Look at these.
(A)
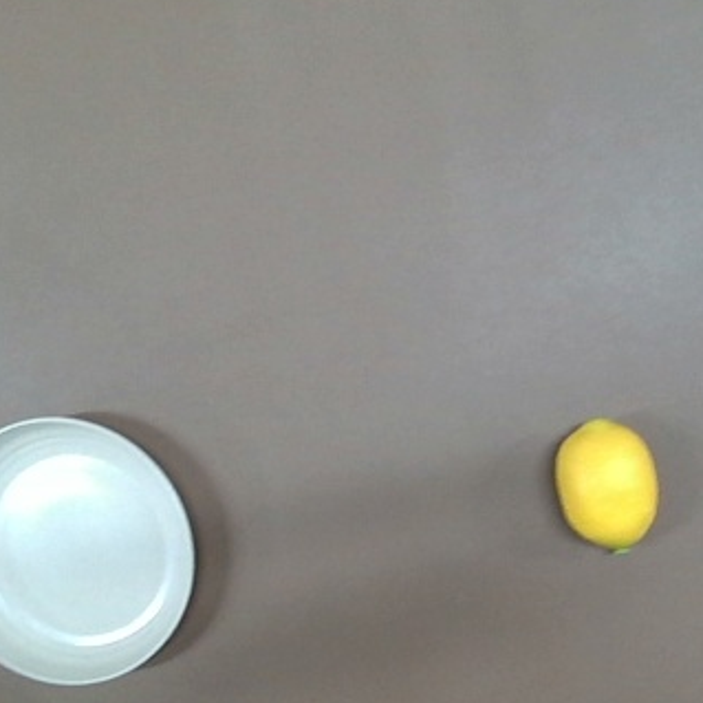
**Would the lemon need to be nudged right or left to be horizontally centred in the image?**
left

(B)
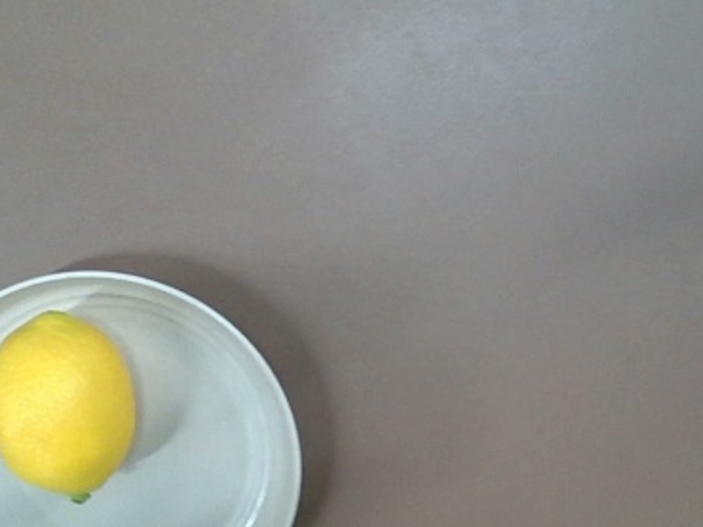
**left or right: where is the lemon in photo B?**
left

